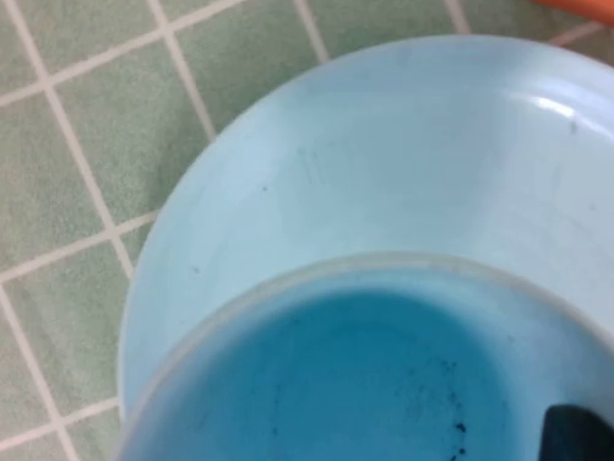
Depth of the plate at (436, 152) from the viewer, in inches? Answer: About 8.5 inches.
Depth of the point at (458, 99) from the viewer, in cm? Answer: About 21.3 centimetres.
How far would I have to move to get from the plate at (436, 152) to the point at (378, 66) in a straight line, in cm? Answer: About 3.0 centimetres.
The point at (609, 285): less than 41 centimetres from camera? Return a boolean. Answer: True
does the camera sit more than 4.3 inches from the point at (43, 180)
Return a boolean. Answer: True
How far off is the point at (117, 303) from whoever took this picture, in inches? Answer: About 9.5 inches.
